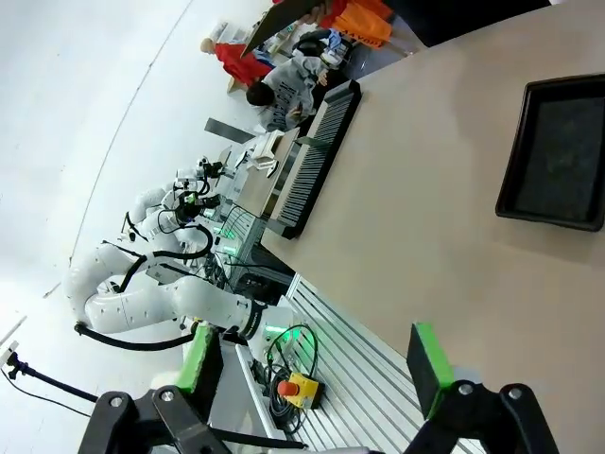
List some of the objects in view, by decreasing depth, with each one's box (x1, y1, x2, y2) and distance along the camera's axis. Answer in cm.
1. orange bag: [332, 0, 392, 48]; 226.7 cm
2. black keyboard: [268, 80, 361, 239]; 94.8 cm
3. black plastic tray: [495, 75, 605, 232]; 29.8 cm

